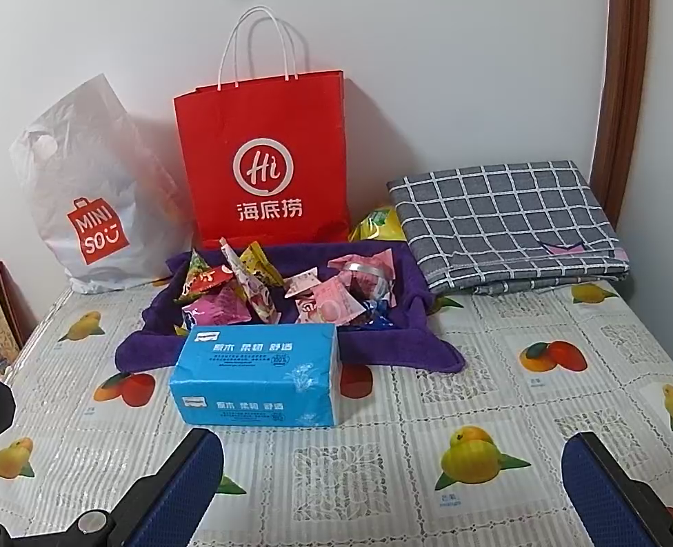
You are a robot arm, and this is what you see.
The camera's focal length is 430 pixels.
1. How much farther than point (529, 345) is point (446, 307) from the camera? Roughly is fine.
3 inches
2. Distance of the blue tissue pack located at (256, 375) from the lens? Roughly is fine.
14 inches
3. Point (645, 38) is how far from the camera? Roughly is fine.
19 inches
